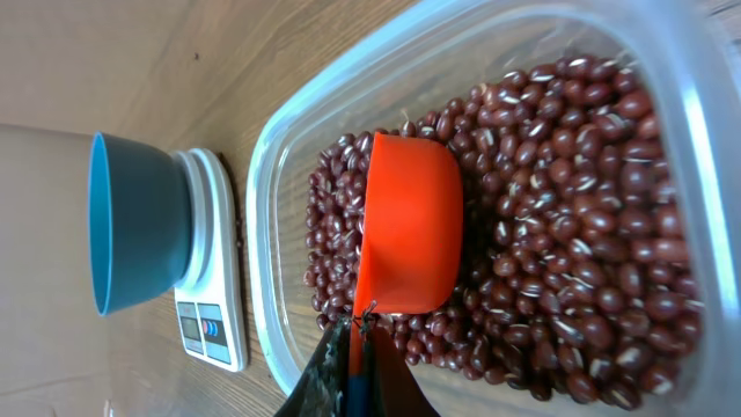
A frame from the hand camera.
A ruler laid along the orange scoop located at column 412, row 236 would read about 0.054 m.
